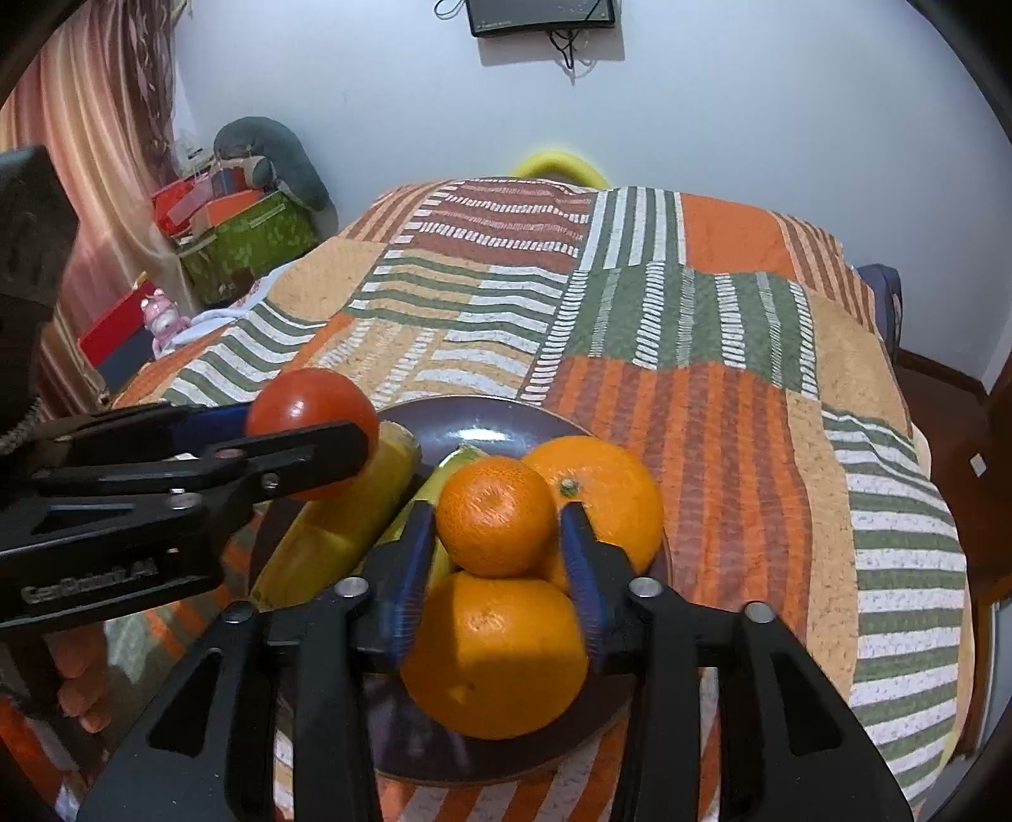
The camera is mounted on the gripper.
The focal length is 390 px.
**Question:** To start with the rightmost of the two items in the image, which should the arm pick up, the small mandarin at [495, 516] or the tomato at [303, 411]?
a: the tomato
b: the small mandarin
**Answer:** b: the small mandarin

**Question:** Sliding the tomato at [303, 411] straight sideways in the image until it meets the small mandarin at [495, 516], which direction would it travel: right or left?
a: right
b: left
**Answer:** a: right

